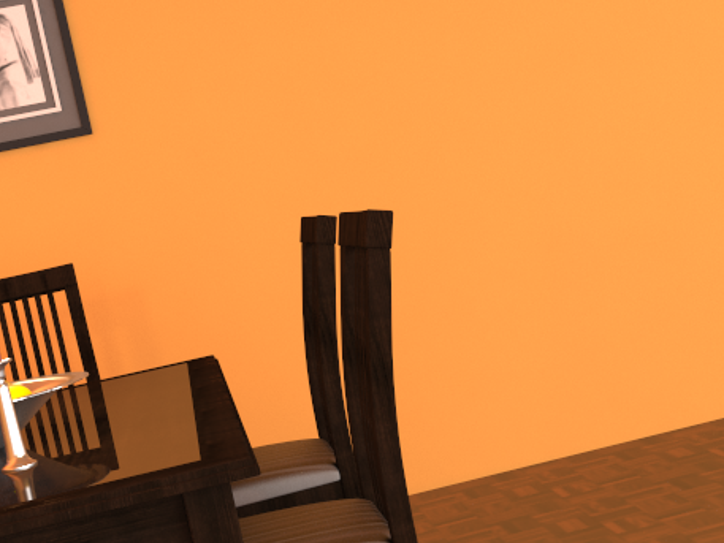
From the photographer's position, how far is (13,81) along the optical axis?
358 centimetres

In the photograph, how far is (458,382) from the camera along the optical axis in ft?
12.4

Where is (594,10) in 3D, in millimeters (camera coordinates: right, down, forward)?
(632, -709, 3799)

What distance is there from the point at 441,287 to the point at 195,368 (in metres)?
1.35

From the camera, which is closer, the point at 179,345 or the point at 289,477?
the point at 289,477

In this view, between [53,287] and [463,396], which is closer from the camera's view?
[53,287]

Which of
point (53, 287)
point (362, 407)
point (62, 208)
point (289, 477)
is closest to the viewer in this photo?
point (362, 407)

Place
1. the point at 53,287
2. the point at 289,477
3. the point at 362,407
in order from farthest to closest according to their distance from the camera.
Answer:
the point at 53,287 > the point at 289,477 > the point at 362,407

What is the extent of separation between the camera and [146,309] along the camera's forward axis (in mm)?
3660

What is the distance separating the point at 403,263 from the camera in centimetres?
375

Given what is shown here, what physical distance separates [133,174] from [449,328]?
3.02ft

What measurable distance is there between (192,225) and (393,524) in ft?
6.79

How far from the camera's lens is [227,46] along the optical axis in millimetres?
3670

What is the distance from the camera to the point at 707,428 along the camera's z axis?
3.80 m

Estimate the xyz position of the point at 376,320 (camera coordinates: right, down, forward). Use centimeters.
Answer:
(2, 6, 169)

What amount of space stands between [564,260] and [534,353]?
267 mm

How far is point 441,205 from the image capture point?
376cm

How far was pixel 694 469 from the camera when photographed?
11.1ft

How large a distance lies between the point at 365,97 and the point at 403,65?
133 millimetres

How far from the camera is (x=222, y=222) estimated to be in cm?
368

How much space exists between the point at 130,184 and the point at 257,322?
0.48 metres

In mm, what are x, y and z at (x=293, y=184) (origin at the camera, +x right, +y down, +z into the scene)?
(-178, -228, 3702)

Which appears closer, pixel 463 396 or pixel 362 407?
pixel 362 407
